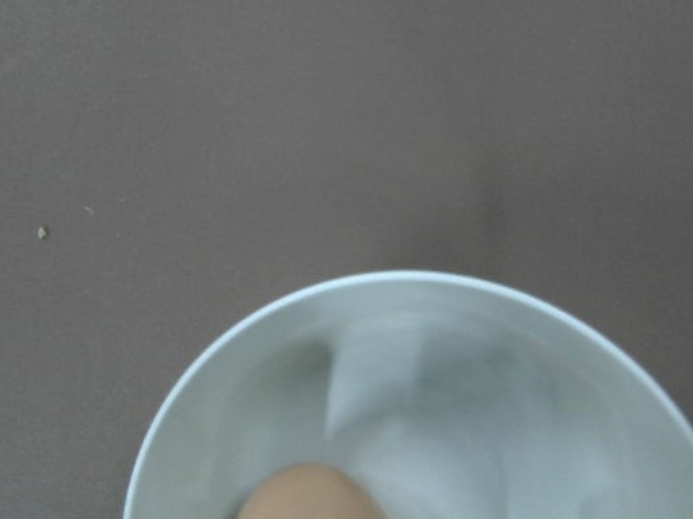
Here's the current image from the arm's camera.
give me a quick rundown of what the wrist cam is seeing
A white, round, open container sits on a plain grey-brown surface, cut off by the bottom of the frame. Inside it, at the bottom edge, is a smooth tan rounded object that looks like an egg. The rest of the surface is empty apart from a few tiny specks on the left.

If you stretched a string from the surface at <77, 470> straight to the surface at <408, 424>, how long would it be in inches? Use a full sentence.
The estimated distance from the surface at <408, 424> to the surface at <77, 470> is 3.9 inches.

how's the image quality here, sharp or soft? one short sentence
It's soft and a bit blurry, with dim lighting.

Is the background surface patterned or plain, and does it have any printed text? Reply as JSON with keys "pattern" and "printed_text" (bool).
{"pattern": "plain", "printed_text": false}

